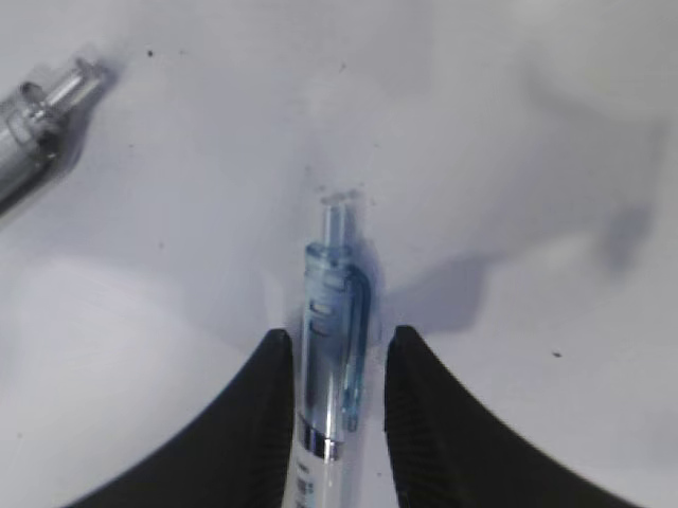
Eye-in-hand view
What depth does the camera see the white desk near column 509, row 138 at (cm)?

11.7 cm

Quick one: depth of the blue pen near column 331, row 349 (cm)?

12.1 cm

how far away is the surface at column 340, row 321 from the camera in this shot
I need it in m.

0.120 m

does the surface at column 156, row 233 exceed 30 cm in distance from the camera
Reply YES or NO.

NO

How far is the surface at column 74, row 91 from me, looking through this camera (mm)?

111 mm

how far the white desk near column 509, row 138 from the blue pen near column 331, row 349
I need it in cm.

6.3 cm

